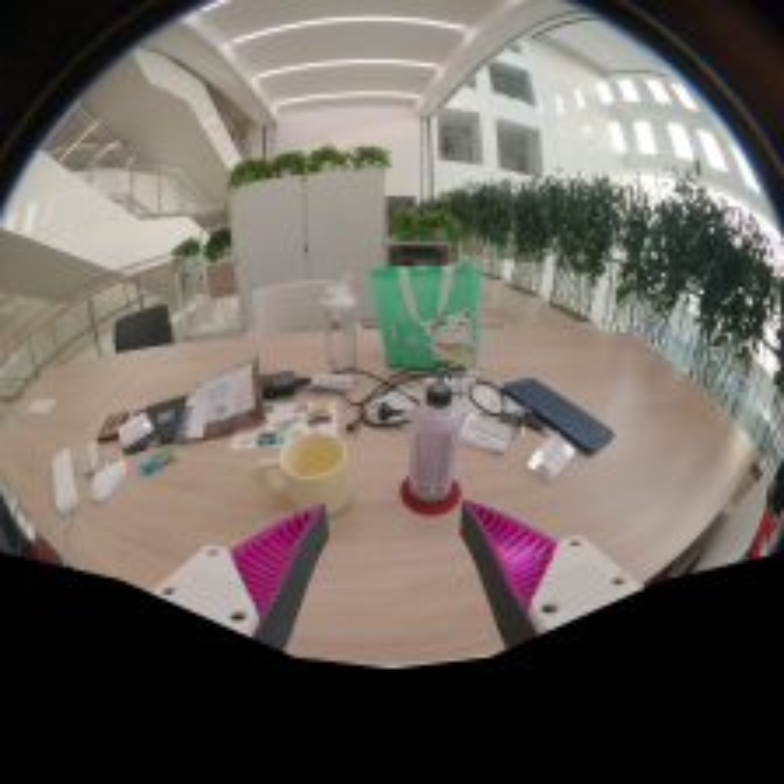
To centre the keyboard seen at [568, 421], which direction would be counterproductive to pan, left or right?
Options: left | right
left
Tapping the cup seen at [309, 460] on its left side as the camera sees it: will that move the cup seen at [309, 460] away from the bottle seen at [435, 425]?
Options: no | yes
no
